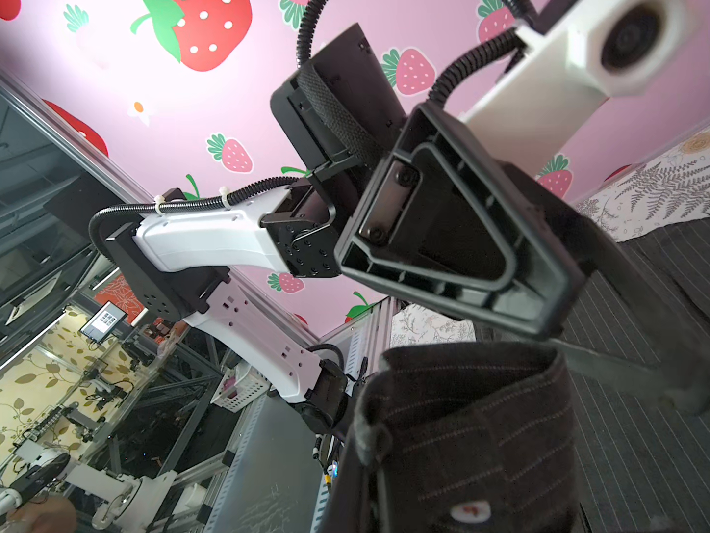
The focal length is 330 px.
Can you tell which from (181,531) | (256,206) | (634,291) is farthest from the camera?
(181,531)

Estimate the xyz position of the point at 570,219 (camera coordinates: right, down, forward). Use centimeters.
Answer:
(9.8, -2.0, 14.3)

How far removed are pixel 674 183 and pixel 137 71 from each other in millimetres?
898

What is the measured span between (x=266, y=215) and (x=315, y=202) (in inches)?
1.64

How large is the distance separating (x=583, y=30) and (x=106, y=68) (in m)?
0.798

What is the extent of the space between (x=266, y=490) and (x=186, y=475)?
414mm

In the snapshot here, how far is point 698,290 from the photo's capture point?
32.9cm

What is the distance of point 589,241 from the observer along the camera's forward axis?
133 mm

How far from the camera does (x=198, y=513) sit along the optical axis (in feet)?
2.520

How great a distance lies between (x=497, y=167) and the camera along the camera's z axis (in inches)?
3.62

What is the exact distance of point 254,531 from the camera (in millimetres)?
620

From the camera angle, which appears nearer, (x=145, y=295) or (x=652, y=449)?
(x=652, y=449)

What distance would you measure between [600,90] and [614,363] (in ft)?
0.322

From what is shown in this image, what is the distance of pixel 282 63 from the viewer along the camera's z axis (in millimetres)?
568

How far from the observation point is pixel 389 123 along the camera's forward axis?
193mm

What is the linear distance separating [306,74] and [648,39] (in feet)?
0.490

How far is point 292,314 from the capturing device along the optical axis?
90.5cm

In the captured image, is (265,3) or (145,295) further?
(265,3)

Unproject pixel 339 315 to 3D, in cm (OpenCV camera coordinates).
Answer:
(-3.8, 12.0, 87.8)

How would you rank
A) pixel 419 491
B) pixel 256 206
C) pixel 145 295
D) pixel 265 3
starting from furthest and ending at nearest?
pixel 265 3 → pixel 145 295 → pixel 256 206 → pixel 419 491

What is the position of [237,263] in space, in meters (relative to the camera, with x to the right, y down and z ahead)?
(-0.109, -0.003, 0.316)

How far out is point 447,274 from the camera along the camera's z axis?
0.090 metres
